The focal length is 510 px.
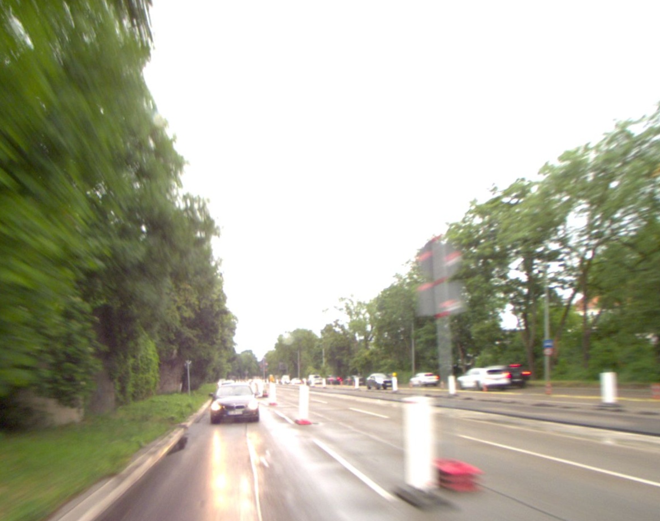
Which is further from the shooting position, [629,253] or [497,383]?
[629,253]

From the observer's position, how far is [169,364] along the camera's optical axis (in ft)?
125

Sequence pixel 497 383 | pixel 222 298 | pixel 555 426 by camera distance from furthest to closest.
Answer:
pixel 222 298, pixel 497 383, pixel 555 426

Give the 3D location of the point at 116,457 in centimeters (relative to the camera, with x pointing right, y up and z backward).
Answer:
(-370, -331, -793)

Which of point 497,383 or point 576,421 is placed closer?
point 576,421

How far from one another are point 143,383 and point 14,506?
22862mm

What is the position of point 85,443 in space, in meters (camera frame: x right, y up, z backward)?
(-5.26, -3.78, -9.76)

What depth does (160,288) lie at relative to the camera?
15751mm

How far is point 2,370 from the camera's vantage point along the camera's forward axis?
15.7ft

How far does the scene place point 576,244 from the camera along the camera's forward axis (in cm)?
4054

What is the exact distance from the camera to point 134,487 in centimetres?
706

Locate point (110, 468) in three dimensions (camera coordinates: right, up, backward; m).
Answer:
(-3.56, -3.28, -7.40)

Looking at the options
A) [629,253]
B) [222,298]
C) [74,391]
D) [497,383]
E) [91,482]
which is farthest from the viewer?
[222,298]

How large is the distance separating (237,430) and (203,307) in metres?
27.1

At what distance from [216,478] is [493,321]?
47443 millimetres

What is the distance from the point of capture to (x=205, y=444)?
40.2 feet

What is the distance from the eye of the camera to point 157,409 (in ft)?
61.7

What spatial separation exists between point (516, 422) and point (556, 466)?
8542 millimetres

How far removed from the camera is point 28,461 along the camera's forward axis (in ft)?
23.2

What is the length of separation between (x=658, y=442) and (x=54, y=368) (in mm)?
13640

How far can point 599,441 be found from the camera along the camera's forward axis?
41.7ft

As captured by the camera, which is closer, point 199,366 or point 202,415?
point 202,415

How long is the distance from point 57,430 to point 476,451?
1074 cm
